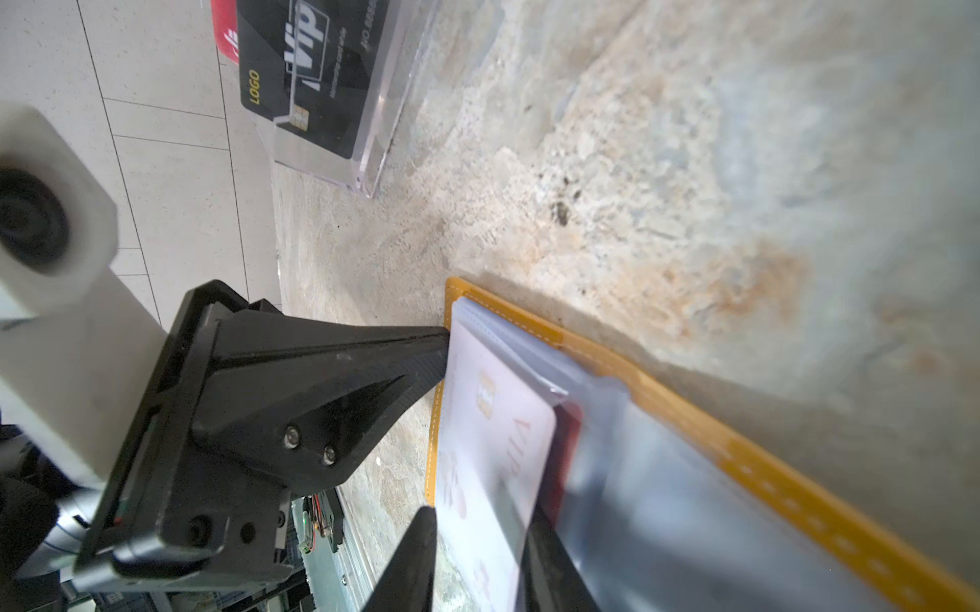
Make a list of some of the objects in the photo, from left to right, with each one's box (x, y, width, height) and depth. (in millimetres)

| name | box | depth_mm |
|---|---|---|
| black VIP card | [237, 0, 152, 159] | 151 |
| clear plastic card box | [237, 0, 200, 197] | 156 |

